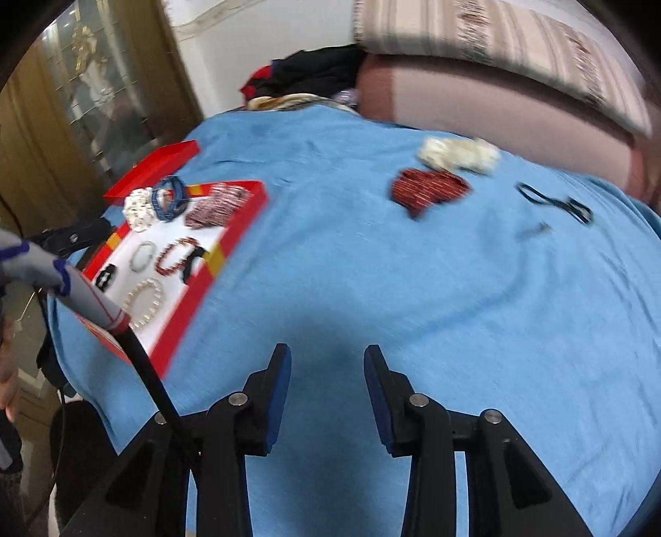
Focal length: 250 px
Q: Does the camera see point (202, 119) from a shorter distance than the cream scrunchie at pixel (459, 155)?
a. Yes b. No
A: b
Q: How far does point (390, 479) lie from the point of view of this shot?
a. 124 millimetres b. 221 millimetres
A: a
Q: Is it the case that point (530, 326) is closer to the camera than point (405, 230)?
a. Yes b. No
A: a
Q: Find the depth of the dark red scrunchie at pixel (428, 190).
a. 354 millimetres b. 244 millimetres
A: b
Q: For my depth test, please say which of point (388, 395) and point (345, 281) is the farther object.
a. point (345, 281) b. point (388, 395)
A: a
